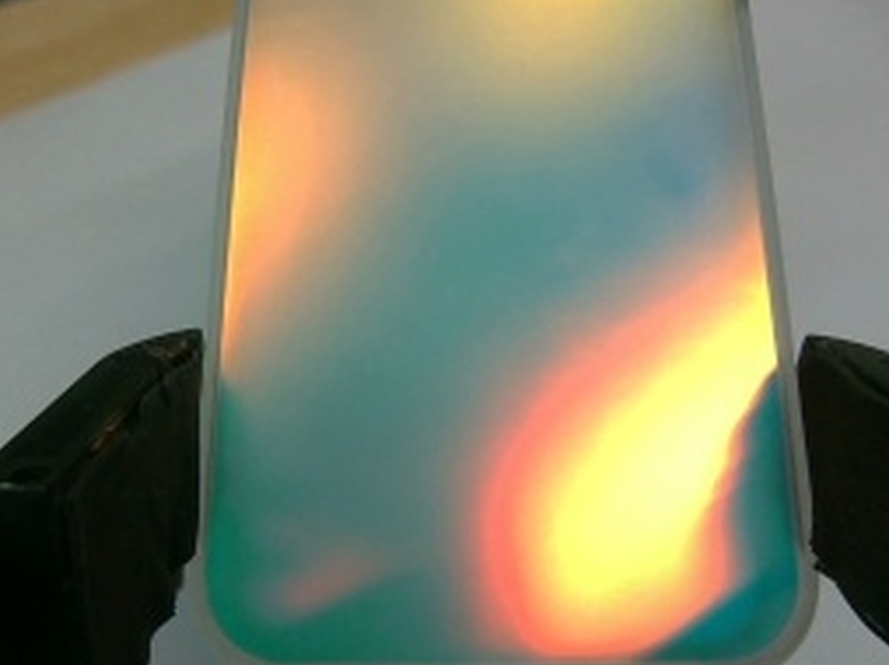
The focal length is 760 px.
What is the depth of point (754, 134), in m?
0.091
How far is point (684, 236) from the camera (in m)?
0.087
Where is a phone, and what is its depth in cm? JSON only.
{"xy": [498, 309], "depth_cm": 8.5}
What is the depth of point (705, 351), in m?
0.084
